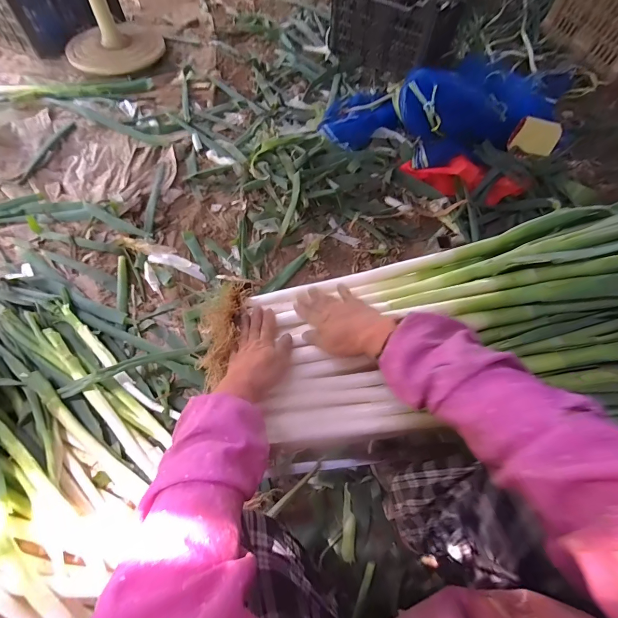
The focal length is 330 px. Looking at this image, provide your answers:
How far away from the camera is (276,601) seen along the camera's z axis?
1.121 feet

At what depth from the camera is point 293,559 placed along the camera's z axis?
38.6cm

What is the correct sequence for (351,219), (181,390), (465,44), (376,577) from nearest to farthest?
(376,577) < (181,390) < (351,219) < (465,44)

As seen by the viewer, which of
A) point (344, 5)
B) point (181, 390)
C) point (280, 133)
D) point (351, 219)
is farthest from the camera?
point (344, 5)

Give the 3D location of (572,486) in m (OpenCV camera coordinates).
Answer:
(0.177, 0.119, 0.218)

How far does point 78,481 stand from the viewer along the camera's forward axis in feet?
2.266

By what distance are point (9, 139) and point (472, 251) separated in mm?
1414

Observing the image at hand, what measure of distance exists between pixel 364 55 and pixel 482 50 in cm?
53.5

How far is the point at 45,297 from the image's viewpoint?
858 millimetres

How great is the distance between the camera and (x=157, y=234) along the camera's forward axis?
100.5 centimetres

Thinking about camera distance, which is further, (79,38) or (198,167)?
(79,38)

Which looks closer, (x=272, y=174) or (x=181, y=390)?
(x=181, y=390)

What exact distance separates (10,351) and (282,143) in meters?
0.964

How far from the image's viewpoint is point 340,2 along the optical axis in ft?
4.267

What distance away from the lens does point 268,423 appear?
0.482 m

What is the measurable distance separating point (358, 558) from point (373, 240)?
32.68 inches

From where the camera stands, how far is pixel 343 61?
144.6 centimetres

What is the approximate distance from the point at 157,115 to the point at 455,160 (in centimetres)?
109.4

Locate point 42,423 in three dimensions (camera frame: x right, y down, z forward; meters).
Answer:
(-0.588, 0.253, 0.717)

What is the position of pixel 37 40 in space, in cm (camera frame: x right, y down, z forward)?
(-109.7, -108.5, 131.7)

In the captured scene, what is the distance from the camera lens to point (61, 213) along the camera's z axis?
100.5cm

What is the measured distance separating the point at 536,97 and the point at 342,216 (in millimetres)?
942

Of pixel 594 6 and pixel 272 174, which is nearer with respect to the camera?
pixel 272 174
